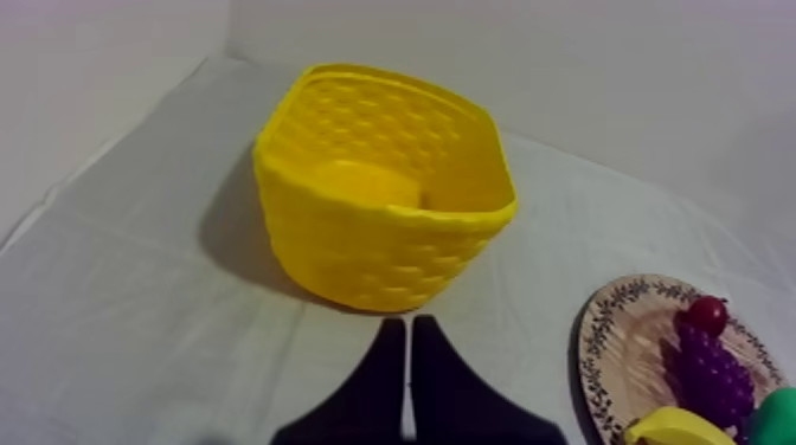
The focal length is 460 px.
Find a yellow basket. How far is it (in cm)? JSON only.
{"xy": [346, 229], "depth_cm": 28.9}
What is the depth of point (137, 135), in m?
0.461
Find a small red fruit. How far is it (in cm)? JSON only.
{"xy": [706, 315], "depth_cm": 38.9}
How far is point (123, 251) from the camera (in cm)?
33.7
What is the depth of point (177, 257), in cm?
34.9
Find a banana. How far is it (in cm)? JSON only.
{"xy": [673, 420], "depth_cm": 28.9}
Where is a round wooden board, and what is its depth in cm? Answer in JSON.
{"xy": [626, 335], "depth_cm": 39.9}
